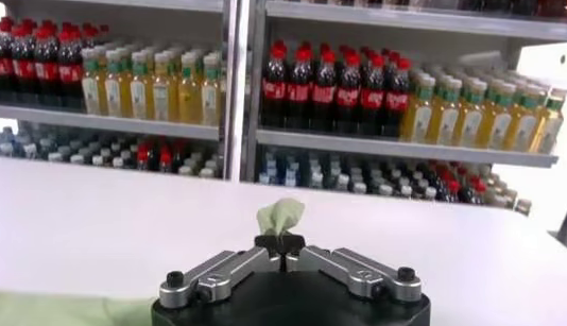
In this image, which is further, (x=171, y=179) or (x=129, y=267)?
(x=171, y=179)

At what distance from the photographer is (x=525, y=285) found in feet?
1.217

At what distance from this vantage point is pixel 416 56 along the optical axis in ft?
4.250

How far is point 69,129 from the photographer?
1.284 meters

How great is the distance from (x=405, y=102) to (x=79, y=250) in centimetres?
90.8

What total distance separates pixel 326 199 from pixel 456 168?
0.874m

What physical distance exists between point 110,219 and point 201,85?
0.695m

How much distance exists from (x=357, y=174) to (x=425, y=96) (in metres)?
0.324

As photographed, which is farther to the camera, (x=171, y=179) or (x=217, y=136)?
(x=217, y=136)

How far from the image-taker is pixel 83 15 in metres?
1.261

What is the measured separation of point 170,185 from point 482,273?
402 millimetres

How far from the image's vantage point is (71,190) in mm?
455

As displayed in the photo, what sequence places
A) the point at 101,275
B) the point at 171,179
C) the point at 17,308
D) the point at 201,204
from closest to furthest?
the point at 17,308
the point at 101,275
the point at 201,204
the point at 171,179

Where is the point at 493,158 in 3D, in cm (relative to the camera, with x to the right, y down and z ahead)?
(60.5, -1.2, 103.4)

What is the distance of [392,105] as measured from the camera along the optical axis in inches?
40.30

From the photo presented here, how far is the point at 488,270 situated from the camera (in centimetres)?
38.8

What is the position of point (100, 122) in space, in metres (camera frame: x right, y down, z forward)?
(-0.552, -0.121, 1.036)

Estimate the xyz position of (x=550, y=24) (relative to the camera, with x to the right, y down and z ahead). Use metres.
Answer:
(0.698, -0.361, 0.942)

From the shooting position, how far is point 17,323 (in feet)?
0.860

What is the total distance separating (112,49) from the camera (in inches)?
42.90

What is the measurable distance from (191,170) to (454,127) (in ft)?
2.653

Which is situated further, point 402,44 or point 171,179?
point 402,44

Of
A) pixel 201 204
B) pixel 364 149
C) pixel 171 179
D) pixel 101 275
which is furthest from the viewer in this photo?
pixel 364 149
